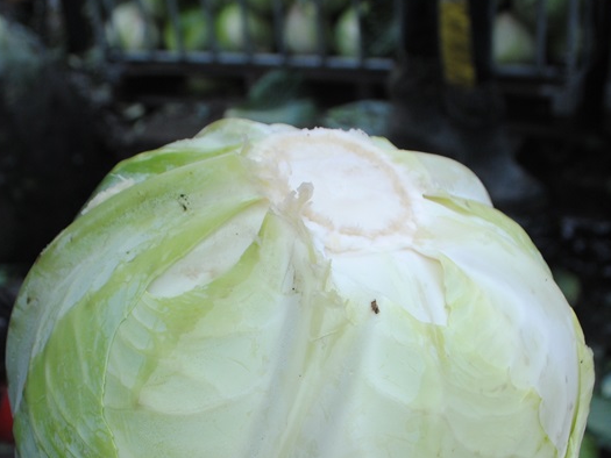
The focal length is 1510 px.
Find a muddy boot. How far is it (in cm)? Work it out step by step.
Position in the image: (461, 131)
Endpoints: (393, 71), (544, 205)
Apparent span = sqrt((544 - 393)**2 + (205 - 71)**2) = 202 px
True span ~ 24.9 cm
Distance from the camera = focal length * true span / apparent span = 1510 * 24.9 / 202 = 186.1 cm
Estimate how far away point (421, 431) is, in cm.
97.0
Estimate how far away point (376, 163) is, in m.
1.067
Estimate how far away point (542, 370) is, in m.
1.020
